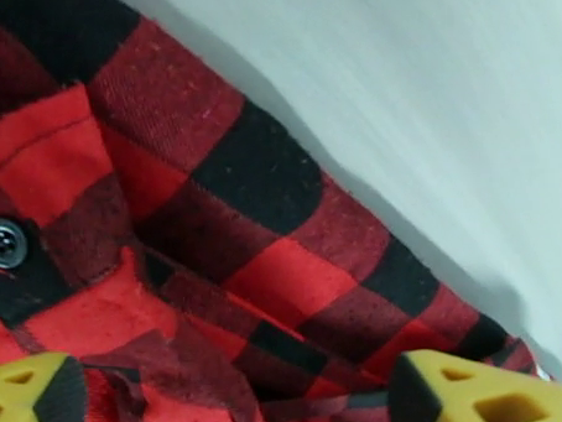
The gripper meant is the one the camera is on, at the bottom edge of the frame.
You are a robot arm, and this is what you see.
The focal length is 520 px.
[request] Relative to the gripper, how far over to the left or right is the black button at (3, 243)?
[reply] 5.4 cm to the left
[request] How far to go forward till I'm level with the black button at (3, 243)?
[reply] 3.2 cm
